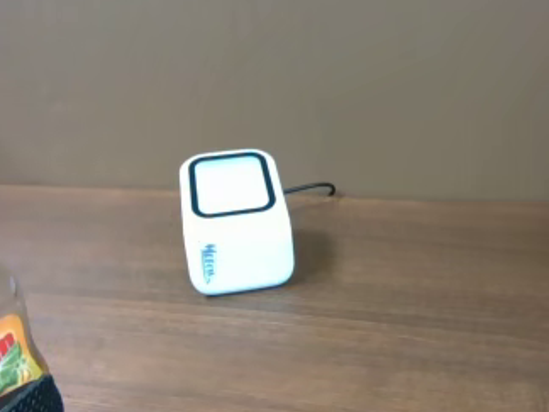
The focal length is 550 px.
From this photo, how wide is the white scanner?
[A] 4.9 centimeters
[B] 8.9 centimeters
[B] 8.9 centimeters
